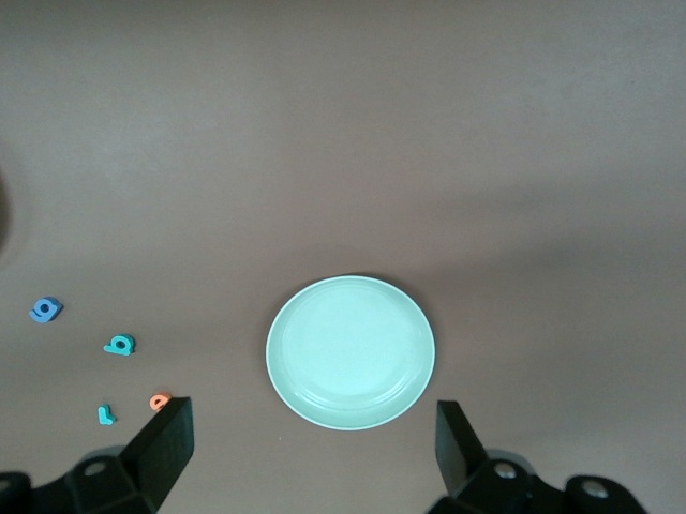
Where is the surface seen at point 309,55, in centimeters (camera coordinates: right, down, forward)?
(-3.8, -21.4, 43.2)

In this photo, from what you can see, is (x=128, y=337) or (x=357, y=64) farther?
(x=128, y=337)

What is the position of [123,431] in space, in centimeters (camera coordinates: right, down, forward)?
(-29.1, 22.7, 54.0)

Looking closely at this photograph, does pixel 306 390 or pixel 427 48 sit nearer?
pixel 427 48

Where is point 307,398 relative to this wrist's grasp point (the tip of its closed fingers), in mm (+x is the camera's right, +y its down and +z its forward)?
(-37, 116, 354)

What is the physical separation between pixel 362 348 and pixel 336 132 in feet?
0.843

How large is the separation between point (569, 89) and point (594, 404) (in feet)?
1.283

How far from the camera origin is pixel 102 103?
0.443 m

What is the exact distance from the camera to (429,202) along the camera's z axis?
18.52 inches

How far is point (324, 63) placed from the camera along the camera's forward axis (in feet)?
1.426

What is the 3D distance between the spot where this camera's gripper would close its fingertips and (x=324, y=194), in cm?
33.2

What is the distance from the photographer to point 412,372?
0.509m

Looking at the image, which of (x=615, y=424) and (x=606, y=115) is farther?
(x=615, y=424)

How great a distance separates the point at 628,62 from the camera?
1.428ft

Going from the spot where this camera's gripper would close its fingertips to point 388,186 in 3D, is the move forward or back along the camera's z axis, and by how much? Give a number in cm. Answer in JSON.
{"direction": "forward", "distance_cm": 30.2}

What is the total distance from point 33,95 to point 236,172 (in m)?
0.228

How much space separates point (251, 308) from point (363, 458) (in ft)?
0.835

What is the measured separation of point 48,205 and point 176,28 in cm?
24.5

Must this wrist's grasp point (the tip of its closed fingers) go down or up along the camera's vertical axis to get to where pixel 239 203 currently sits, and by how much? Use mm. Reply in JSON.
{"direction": "up", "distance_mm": 122}

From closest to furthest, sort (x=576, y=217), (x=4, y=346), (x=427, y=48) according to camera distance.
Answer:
1. (x=427, y=48)
2. (x=576, y=217)
3. (x=4, y=346)

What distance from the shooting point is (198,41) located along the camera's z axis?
428 mm

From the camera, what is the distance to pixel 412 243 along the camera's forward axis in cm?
48.2

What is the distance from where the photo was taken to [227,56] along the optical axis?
43.2 centimetres

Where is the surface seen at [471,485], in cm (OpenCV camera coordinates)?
(3.1, 5.5, 10.0)

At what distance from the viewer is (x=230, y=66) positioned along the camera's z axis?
43.5 cm

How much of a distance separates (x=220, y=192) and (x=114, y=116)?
13.7 cm

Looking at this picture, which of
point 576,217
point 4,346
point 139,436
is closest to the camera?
point 139,436
